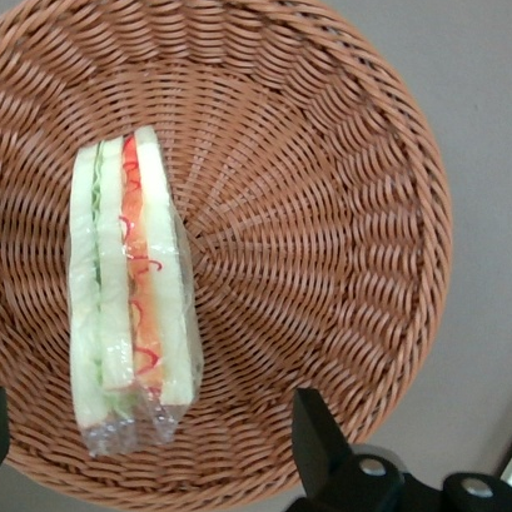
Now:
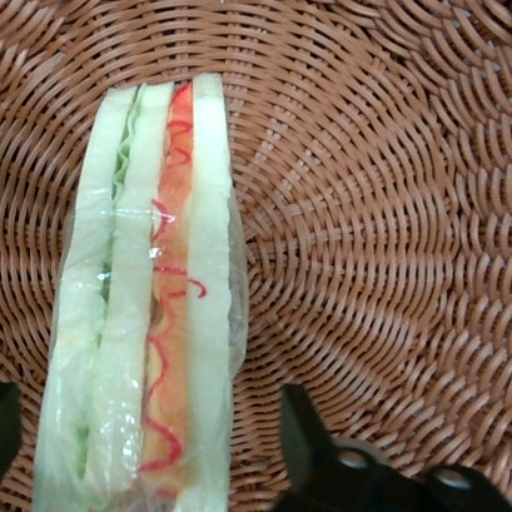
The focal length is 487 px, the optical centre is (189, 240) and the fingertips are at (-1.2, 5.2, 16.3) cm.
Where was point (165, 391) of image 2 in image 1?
[143, 327]
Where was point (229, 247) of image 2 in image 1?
[172, 236]
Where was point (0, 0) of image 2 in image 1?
out of view
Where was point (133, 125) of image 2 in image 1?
[99, 170]
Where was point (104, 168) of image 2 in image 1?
[84, 202]
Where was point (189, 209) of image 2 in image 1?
[143, 217]
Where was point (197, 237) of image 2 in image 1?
[150, 233]
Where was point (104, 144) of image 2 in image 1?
[82, 186]
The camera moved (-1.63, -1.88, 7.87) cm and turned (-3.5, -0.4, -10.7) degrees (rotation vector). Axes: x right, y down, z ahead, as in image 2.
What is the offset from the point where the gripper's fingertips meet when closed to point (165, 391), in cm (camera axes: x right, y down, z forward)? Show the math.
Match in image 1: (143, 327)
Lens distortion: small
Without the rotation = (143, 327) rotated by (3.5, 0.4, 10.7) degrees = (134, 287)
Disparity in y = 287 − 391 = -104 px
Pixels from centre = 287 − 240 = 47 px
Depth = (focal length × move down − pixels from centre × move ahead) ÷ disparity = (487 × (-1.88) − 47 × 7.87) ÷ (-104) = (-915.56 − 369.89) ÷ (-104) = -1285.45 ÷ (-104) = 12.4 cm
Right of the camera = (x − centre x) × depth ÷ focal length = (165 − 189) × 12.4 ÷ 487 = -0.6 cm
Down from the camera = (y − centre y) × depth ÷ focal length = (391 − 240) × 12.4 ÷ 487 = 3.8 cm
From the fingertips = (right, down, depth) − fingertips = (-0.6, 3.8, 12.4) − (-1.2, 5.2, 16.3) = (0.6, -1.4, -3.9) cm
Between the fingers? no
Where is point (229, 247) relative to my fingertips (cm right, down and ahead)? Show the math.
Match in image 1: (172, 236)
Lens distortion: small
Without the rotation = (172, 236) rotated by (3.5, 0.4, 10.7) degrees = (179, 204)
Disparity in x = 179 − 229 = -50 px
Pixels from centre = 179 − 189 = -10 px
Depth = (focal length × move right − pixels from centre × move ahead) ÷ disparity = (487 × (-1.63) − (-10) × 7.87) ÷ (-50) = (-793.81 − (-78.7)) ÷ (-50) = -715.11 ÷ (-50) = 14.3 cm
Right of the camera = (x − centre x) × depth ÷ focal length = (229 − 189) × 14.3 ÷ 487 = 1.2 cm
Down from the camera = (y − centre y) × depth ÷ focal length = (247 − 240) × 14.3 ÷ 487 = 0.2 cm
From the fingertips = (right, down, depth) − fingertips = (1.2, 0.2, 14.3) − (-1.2, 5.2, 16.3) = (2.4, -5.0, -2.0) cm
Between the fingers? no
